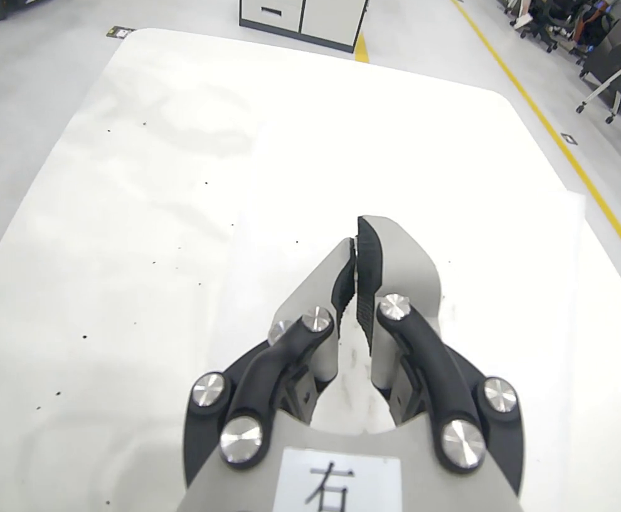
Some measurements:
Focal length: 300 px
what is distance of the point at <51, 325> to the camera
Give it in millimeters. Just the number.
213
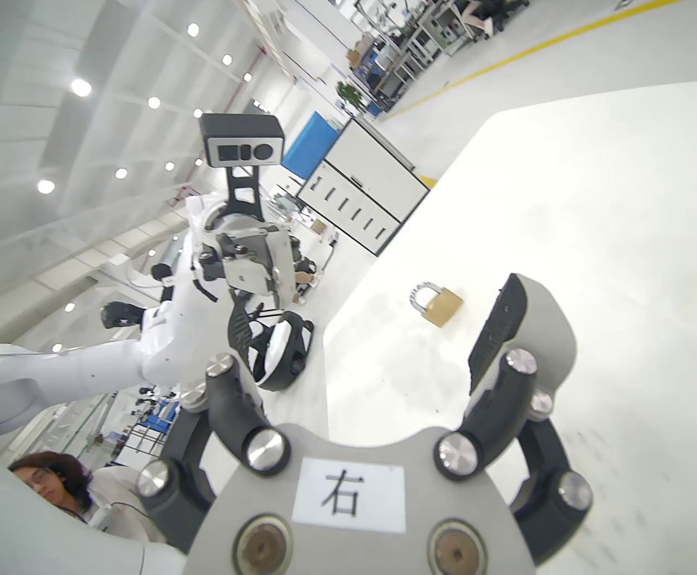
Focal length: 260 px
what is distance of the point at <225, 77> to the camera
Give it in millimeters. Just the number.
5059
